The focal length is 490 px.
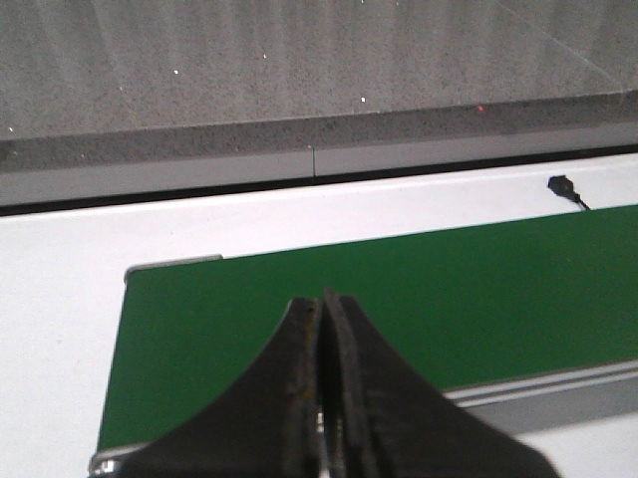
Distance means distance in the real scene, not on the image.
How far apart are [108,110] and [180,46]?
11.6 centimetres

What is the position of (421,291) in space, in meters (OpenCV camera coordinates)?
(0.079, 0.058, 0.382)

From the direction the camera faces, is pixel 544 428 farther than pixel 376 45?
No

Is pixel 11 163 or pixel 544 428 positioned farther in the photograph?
pixel 11 163

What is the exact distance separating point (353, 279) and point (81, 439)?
23.5 centimetres

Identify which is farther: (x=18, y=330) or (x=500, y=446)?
(x=18, y=330)

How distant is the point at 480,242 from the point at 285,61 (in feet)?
1.15

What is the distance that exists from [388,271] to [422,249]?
0.04 m

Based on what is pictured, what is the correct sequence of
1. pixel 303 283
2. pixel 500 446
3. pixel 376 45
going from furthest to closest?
pixel 376 45 > pixel 303 283 > pixel 500 446

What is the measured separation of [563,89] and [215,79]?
0.42 metres

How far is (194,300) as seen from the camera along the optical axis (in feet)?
1.24

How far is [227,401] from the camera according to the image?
7.2 cm

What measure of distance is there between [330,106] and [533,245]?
27.3 centimetres

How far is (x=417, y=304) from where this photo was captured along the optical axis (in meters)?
0.37

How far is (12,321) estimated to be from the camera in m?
0.45

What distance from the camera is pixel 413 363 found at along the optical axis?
332mm

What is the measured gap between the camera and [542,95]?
57.6 centimetres

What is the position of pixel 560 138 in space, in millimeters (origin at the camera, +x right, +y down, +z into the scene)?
(309, -100, 632)

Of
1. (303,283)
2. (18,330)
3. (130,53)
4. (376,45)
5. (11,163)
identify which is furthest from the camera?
(376,45)

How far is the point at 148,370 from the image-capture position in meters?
0.33

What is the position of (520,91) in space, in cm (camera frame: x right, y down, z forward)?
(23.9, -15.0, 58.5)

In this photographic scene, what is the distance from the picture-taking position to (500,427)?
37.0cm

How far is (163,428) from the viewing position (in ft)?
0.98
